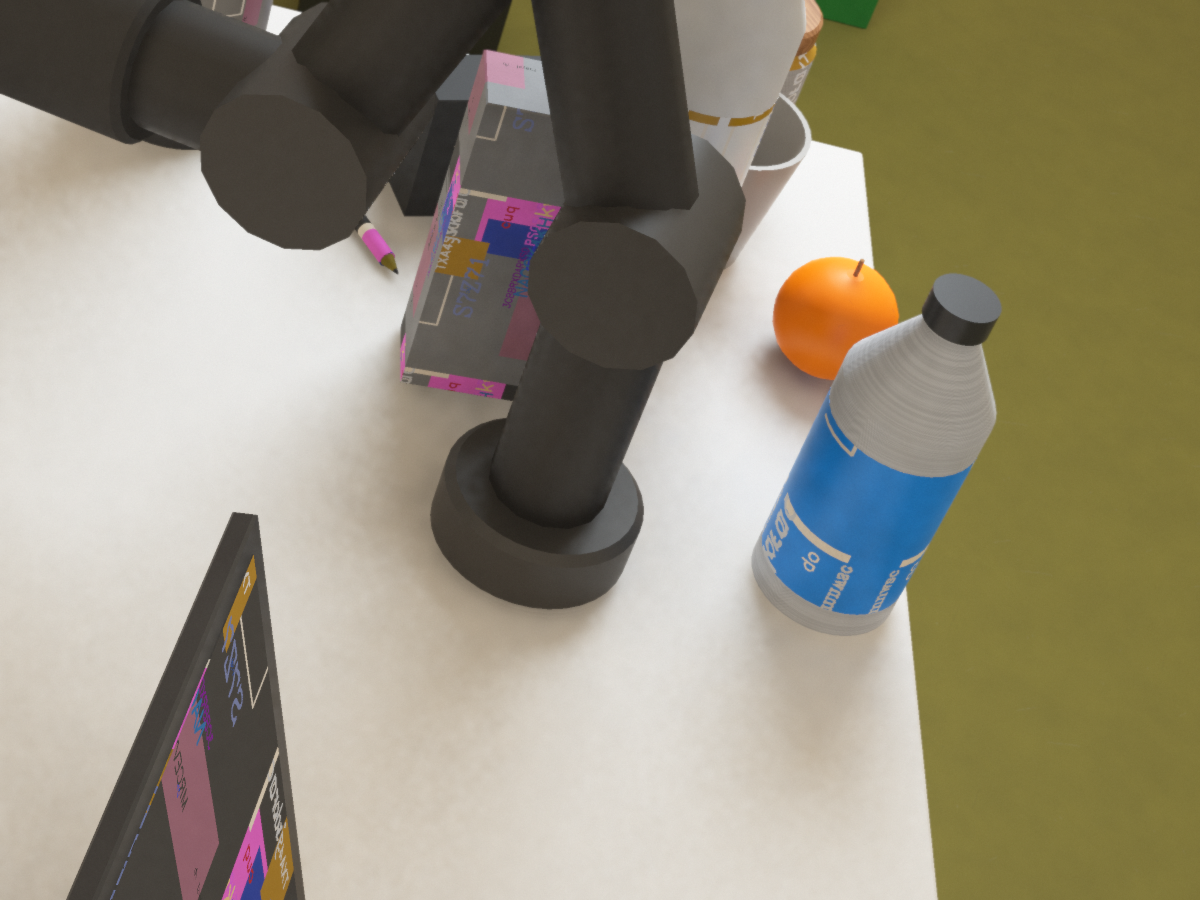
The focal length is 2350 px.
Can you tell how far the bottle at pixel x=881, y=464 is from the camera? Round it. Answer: About 99 cm
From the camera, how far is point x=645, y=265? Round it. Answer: About 89 cm
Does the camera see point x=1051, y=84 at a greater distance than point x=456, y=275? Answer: Yes
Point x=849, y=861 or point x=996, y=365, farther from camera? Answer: Point x=996, y=365
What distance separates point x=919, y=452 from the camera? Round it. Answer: About 98 cm
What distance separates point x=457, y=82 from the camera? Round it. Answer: About 115 cm
